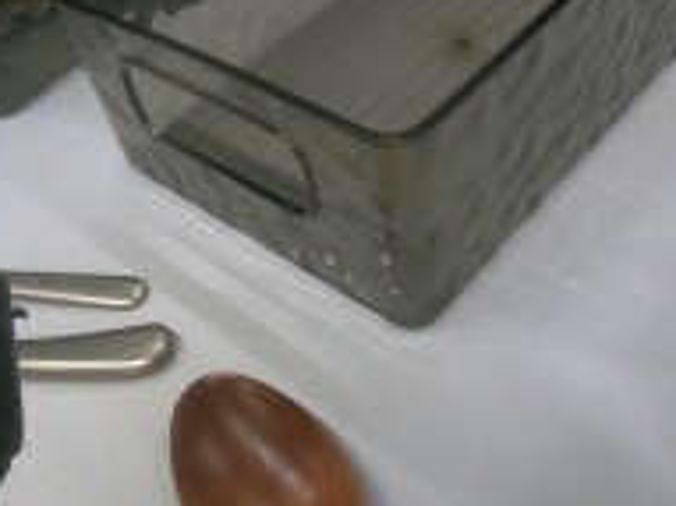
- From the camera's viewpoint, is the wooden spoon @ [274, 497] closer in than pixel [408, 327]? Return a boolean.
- True
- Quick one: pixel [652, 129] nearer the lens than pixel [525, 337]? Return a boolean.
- False
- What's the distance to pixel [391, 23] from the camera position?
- Its depth is about 0.342 m.
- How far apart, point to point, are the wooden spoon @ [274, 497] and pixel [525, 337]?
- roughly 0.088 m
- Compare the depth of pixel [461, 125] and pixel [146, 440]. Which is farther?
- The more distant is pixel [146, 440].
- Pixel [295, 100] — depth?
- Around 0.192 m.
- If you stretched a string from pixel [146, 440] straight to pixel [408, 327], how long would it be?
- Around 0.083 m, point to point.
